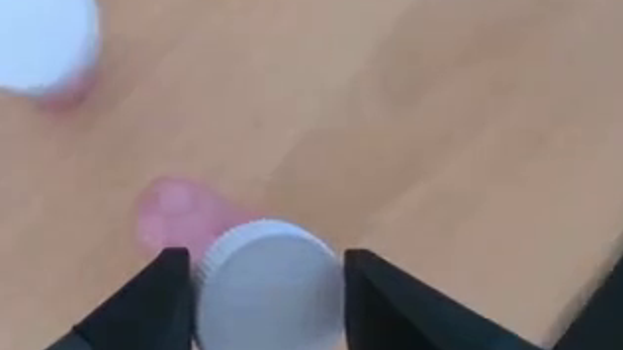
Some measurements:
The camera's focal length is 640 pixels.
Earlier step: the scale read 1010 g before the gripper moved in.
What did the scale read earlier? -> The scale read 1010 g.
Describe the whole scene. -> A blurry view looks down on a light brown surface, with dark gripper fingers on either side of a round, pale cap with a ridged edge. Something pink shows beside that cap, and another pale round cap with a bit of pink under it is partly in view at the top left. A dark area fills the lower right corner.
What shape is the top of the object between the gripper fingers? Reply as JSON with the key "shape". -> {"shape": "round"}
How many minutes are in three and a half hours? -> There are 210 minutes in three and a half hours.
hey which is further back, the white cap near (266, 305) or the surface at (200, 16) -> the surface at (200, 16)
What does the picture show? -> It shows a blurry close-up of a dark gripper with its fingers around a pale round cap, over a light brown surface.
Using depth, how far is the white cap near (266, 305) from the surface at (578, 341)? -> 16.6 cm
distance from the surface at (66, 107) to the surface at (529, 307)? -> 14.5 cm
